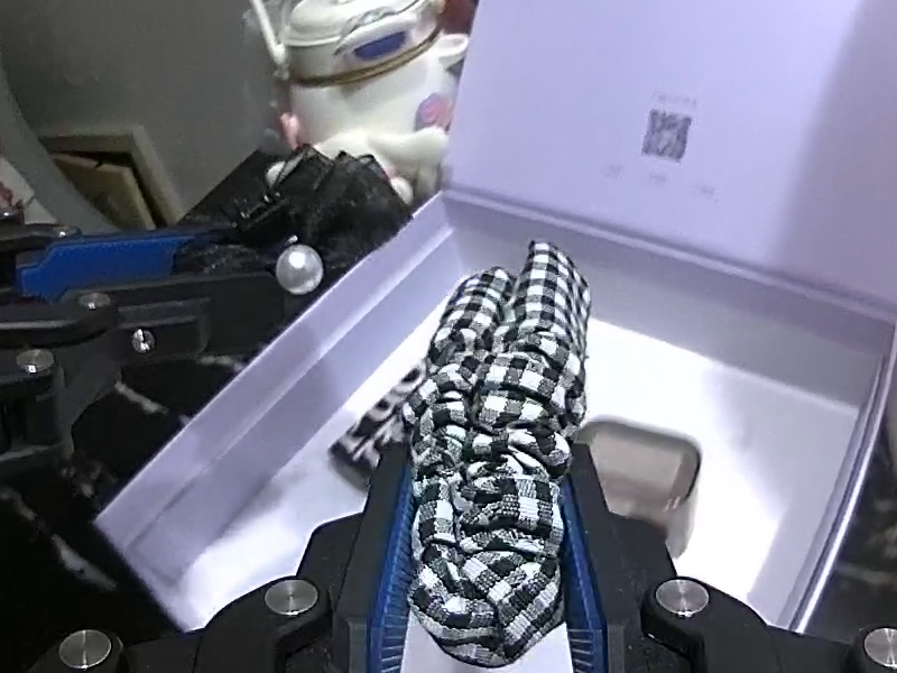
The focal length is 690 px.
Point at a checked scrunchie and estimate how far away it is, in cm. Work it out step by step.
Position in the image: (497, 404)
Edges: (410, 442), (568, 460)
Size in the image = √((568 - 410)² + (460 - 442)²) = 159 px
Actual size ≈ 2.7 cm
Depth = focal length · actual size / size in the image = 690 · 2.7 / 159 = 11.7 cm
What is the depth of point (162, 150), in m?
0.920
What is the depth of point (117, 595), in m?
0.256
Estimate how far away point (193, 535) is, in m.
0.258
